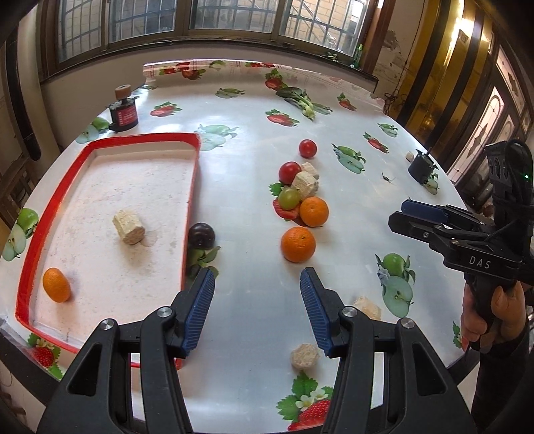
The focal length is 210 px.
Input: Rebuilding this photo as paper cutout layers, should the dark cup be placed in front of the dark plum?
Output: no
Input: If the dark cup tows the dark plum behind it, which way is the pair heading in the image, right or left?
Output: right
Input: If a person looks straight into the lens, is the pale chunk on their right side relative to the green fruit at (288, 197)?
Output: yes
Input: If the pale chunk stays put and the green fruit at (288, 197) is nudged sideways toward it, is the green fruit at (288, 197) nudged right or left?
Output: left
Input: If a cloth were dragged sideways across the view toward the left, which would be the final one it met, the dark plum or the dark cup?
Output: the dark plum
